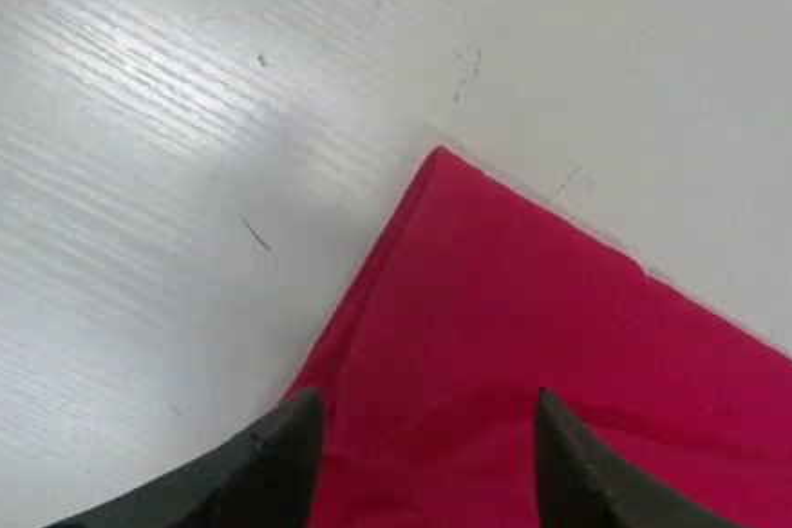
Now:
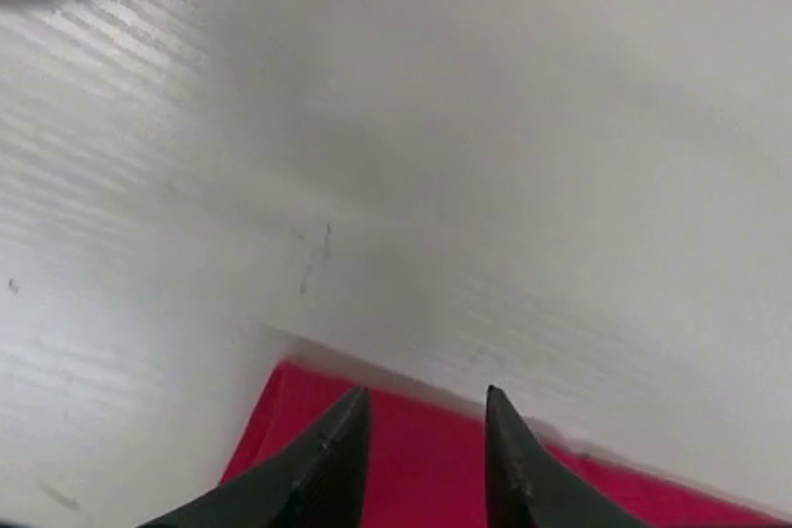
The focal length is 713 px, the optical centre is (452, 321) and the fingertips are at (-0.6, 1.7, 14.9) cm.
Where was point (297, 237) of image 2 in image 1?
[457, 56]
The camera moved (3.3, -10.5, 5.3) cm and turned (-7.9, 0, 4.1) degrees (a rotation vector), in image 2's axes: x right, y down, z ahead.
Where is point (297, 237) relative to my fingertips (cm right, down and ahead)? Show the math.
Same point in image 1: (457, 56)
Lens distortion: small
Without the rotation = (457, 56) rotated by (7.9, 0, -4.1) degrees = (433, -62)
Shift in y = -62 - 237 = -299 px
Pixels from centre = -62 - 321 = -383 px
Depth = (focal length * move down - pixels from centre * move ahead) / shift = (713 * (-10.5) - (-383) * 5.3) / (-299) = (-7486.5 - (-2029.9)) / (-299) = -5456.6 / (-299) = 18.2 cm
Right of the camera = (x - centre x) * depth / focal length = (297 - 452) * 18.2 / 713 = -4.0 cm
Down from the camera = (y - centre y) * depth / focal length = (237 - 321) * 18.2 / 713 = -2.1 cm
From the fingertips = (right, down, depth) - fingertips = (-4.0, -2.1, 18.2) - (-0.6, 1.7, 14.9) = (-3.4, -3.8, 3.3) cm
Is that point where the fingertips would close? no
